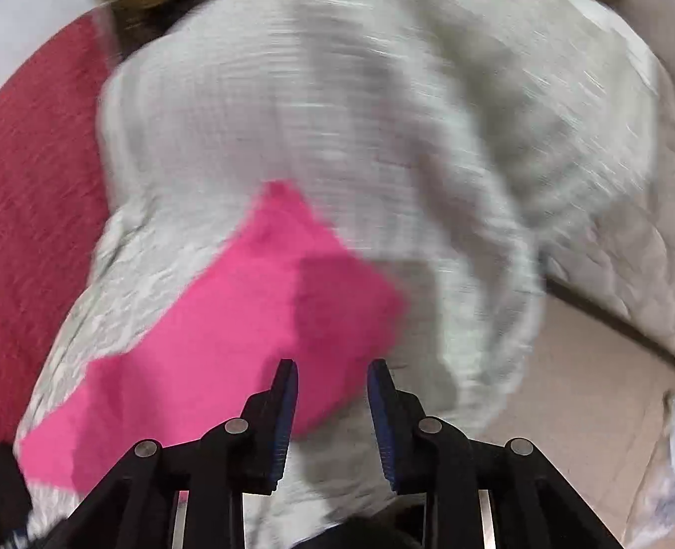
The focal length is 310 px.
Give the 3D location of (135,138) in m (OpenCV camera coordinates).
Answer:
(-0.341, -0.234, 0.402)

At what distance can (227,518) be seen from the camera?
0.04 m

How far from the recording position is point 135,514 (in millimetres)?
39

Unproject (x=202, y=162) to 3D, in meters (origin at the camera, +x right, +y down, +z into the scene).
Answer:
(-0.167, -0.141, 0.340)

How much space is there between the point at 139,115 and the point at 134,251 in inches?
8.91

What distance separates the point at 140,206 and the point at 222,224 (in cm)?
27.5

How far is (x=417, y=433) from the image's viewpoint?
71 mm

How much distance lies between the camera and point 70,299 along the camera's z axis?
1.460ft

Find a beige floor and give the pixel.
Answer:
(581, 386)

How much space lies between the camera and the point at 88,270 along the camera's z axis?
46.5 cm

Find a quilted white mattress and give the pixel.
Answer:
(654,264)

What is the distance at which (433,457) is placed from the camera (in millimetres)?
65

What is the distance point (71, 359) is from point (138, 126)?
0.41m

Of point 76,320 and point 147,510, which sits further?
point 76,320

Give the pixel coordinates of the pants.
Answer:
(230, 327)

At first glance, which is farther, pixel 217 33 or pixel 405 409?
pixel 217 33

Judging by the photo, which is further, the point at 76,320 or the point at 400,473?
the point at 76,320

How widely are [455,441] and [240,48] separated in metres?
0.30

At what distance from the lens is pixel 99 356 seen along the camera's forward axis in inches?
12.64

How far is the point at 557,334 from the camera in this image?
0.24 meters
